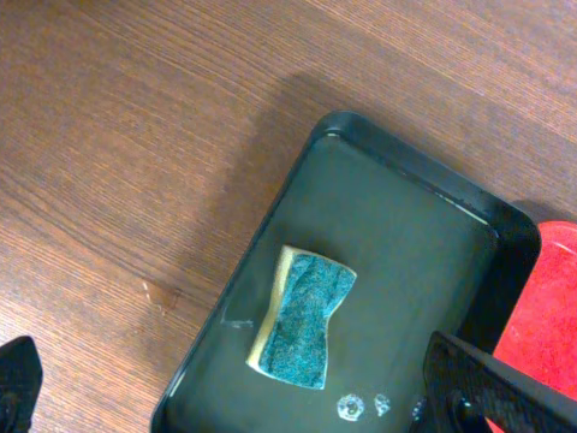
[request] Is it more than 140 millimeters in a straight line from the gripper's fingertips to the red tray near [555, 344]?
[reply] yes
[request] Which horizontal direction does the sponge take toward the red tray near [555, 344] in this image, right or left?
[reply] right
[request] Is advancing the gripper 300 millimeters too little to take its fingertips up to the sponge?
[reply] no
